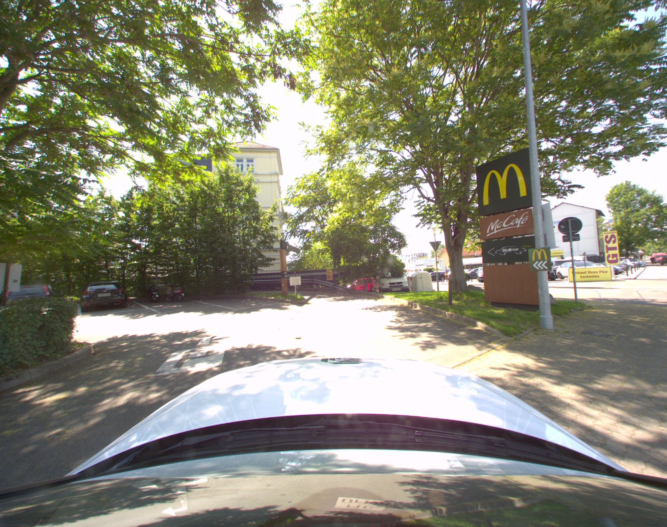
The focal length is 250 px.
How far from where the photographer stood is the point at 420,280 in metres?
17.8

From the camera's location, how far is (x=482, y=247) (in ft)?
25.3

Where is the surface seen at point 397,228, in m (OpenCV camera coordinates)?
(4.34, -2.43, 18.40)

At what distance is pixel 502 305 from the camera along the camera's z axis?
7366 mm

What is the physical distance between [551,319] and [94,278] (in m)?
23.6

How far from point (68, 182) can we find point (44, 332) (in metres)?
2.71

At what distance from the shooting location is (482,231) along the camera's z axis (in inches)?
303

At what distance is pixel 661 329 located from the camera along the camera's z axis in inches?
201

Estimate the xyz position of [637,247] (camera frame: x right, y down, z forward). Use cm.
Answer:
(6628, -319, 5523)

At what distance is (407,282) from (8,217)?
1604 cm

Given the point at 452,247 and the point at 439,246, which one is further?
the point at 439,246

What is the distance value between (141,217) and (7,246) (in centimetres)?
1049

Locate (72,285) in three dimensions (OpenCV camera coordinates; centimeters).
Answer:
(-1786, 154, 1679)

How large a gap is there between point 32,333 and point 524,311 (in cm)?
1023

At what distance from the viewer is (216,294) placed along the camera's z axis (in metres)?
16.7

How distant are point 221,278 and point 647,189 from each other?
81.2 m

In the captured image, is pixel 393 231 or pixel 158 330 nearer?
pixel 158 330

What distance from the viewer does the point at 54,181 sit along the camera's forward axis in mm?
3530

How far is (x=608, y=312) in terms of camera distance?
7066 millimetres

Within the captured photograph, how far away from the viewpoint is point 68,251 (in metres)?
5.98

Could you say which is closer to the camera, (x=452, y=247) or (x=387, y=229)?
(x=452, y=247)

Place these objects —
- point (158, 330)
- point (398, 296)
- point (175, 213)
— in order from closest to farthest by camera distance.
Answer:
point (158, 330), point (398, 296), point (175, 213)

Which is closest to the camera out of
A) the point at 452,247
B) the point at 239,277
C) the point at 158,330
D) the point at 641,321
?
the point at 641,321
